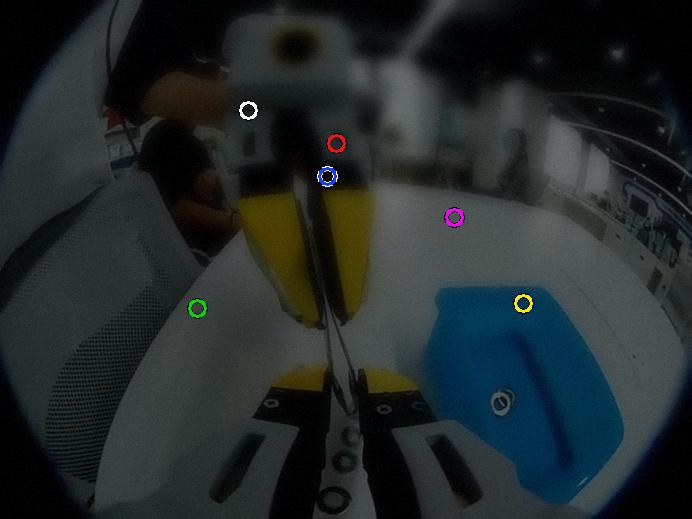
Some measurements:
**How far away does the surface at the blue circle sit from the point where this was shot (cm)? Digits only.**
8.9

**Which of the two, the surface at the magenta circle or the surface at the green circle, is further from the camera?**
surface at the magenta circle

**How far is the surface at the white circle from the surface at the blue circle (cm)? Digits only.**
7.9

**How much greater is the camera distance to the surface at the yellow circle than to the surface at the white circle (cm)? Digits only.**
5.0

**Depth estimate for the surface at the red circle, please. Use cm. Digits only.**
10.5

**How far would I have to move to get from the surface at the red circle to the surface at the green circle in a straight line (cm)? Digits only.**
19.9

